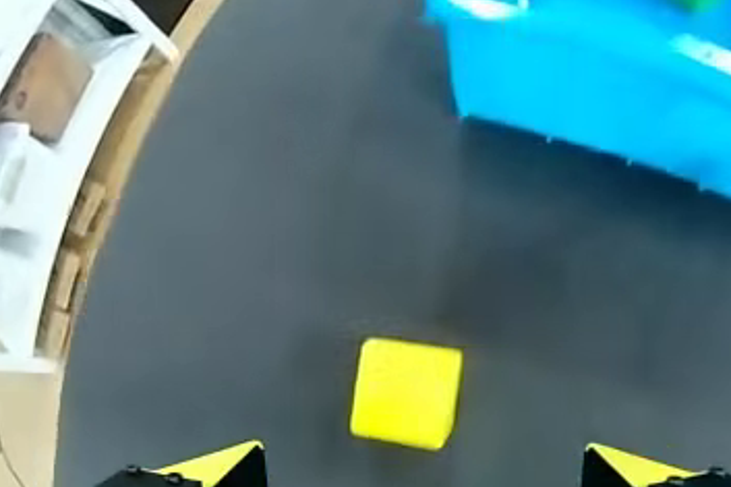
Question: How wide is the yellow cube at column 404, row 405, so I know how far to open the claw (m)? Digits only.
Answer: 0.032

